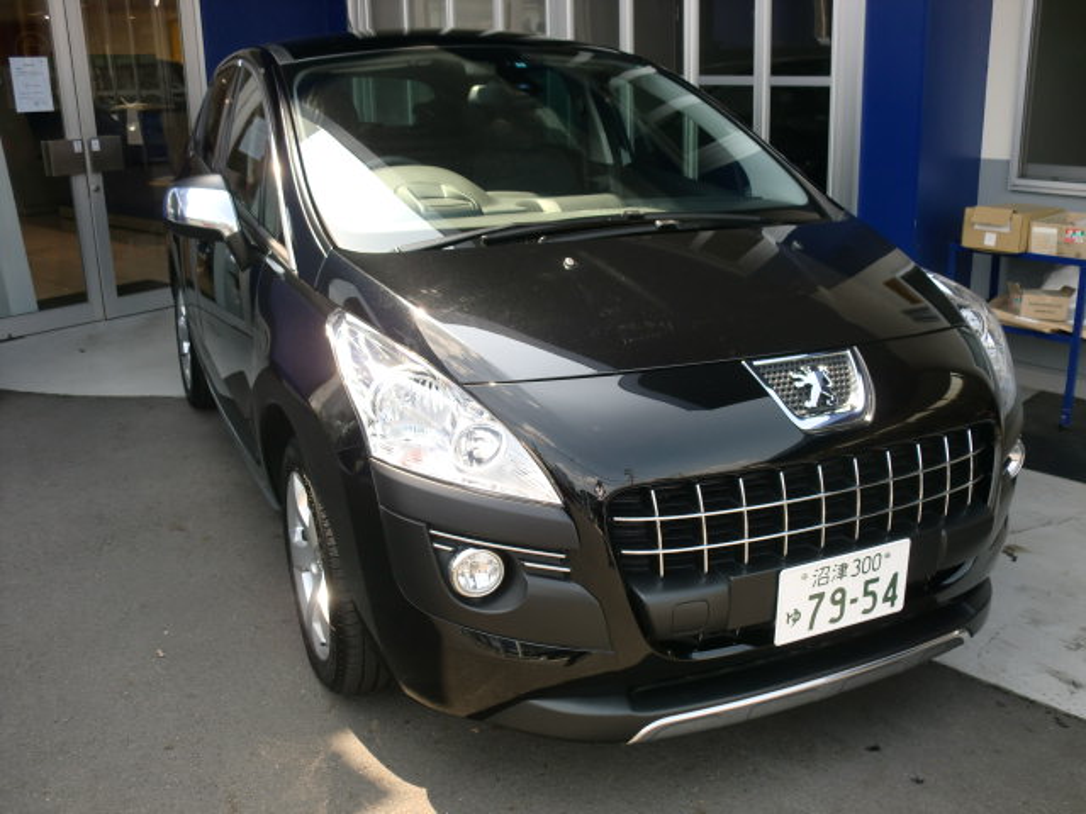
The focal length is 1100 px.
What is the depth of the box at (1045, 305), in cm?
464.7
